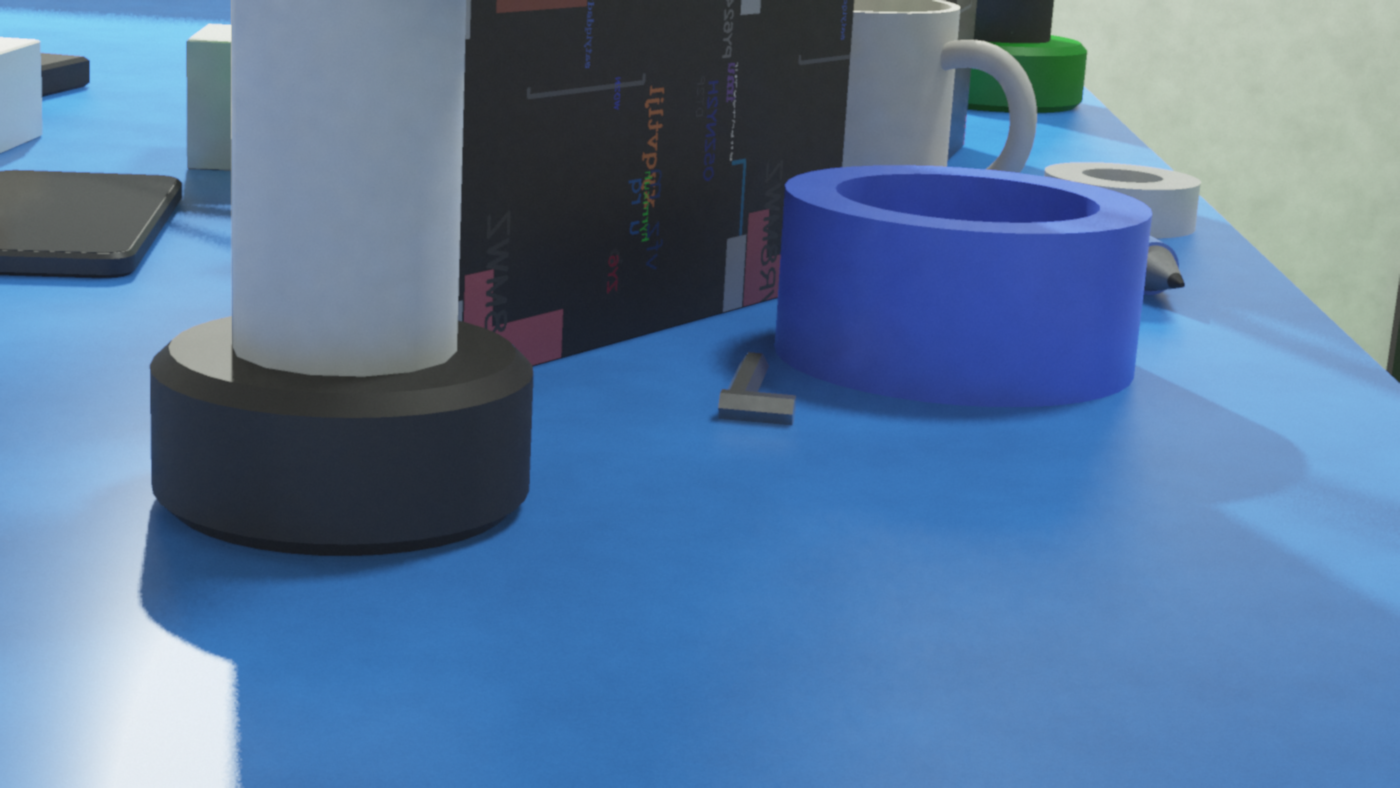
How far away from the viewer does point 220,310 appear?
0.657 meters

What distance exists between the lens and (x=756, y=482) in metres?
0.522

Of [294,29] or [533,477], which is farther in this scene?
[533,477]

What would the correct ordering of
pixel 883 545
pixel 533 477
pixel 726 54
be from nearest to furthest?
pixel 883 545 → pixel 533 477 → pixel 726 54

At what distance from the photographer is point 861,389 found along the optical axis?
0.608 meters

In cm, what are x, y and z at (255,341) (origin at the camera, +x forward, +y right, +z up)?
(46.6, -9.4, 1.1)

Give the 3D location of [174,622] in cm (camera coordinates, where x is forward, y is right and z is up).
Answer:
(41.8, -9.9, -4.3)

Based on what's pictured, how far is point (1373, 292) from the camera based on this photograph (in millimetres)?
3954

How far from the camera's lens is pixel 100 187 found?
78.9 centimetres

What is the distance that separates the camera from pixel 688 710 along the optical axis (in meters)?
0.391

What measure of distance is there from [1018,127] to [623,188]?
21.4cm

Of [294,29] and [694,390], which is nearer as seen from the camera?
[294,29]

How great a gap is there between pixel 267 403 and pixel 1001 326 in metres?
0.224

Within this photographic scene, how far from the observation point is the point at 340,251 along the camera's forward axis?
454 mm

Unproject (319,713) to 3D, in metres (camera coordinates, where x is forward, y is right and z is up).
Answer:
(0.381, -0.066, -0.055)

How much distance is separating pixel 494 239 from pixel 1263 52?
3.472 m

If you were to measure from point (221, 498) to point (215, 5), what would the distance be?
1.082 m

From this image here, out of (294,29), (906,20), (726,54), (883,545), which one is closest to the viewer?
(294,29)

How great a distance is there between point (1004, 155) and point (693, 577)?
14.93 inches

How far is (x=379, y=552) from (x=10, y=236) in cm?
29.8

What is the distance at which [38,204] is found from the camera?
75.4cm

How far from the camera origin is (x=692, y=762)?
14.58 inches

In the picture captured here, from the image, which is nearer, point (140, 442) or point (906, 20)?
point (140, 442)
